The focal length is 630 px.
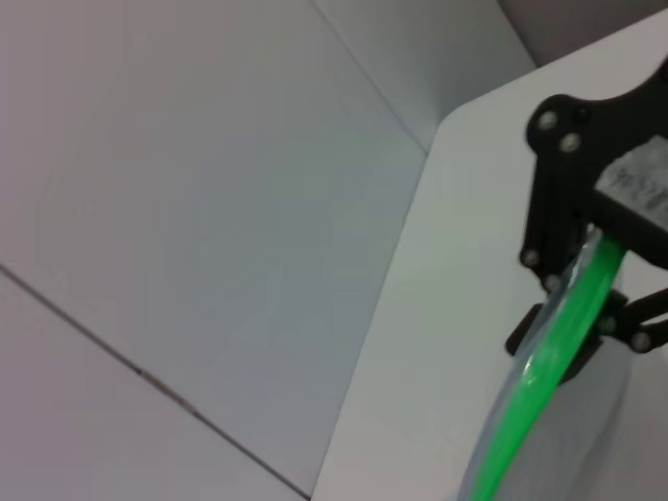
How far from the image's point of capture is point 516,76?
919 millimetres

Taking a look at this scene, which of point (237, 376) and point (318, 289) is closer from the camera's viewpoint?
point (237, 376)

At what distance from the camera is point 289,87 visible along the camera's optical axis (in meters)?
0.546

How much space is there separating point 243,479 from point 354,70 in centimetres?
39.1

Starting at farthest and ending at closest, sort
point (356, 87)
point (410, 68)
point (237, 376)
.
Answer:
point (410, 68) > point (356, 87) > point (237, 376)

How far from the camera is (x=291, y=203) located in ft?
1.689

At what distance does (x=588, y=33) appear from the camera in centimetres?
93.8

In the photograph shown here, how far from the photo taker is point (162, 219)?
42.2 cm

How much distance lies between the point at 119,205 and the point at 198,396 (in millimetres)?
132

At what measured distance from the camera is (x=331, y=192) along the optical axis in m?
0.554

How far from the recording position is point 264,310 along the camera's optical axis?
0.469 m

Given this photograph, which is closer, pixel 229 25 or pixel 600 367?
pixel 600 367

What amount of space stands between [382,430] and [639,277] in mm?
197

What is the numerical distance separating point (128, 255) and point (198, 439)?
0.125 metres

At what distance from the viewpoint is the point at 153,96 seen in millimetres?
440

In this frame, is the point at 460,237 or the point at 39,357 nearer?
the point at 39,357

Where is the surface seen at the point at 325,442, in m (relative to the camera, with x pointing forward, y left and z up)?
(0.481, 0.001, -0.142)

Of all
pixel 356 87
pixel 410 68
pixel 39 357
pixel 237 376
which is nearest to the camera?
pixel 39 357

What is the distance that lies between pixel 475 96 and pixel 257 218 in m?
0.430

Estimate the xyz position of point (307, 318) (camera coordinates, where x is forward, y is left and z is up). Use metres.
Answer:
(0.498, 0.015, -0.051)

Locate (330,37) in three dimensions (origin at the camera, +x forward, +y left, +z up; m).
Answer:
(0.604, -0.003, 0.205)

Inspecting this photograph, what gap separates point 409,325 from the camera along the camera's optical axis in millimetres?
512

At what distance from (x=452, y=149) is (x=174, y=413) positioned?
1.321 feet
